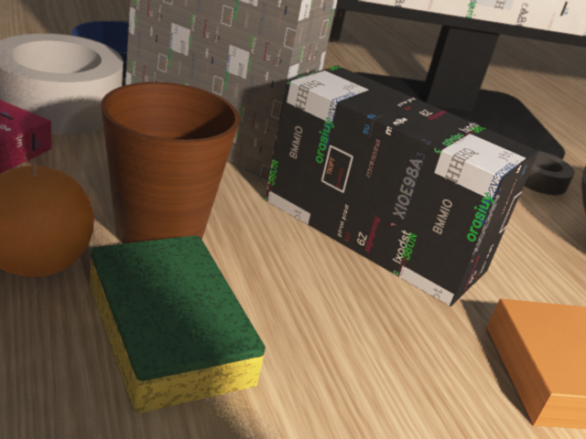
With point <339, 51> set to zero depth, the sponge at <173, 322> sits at -21.0 inches.
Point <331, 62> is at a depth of 33.6 inches.
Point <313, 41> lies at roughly 21.2 inches from the camera.
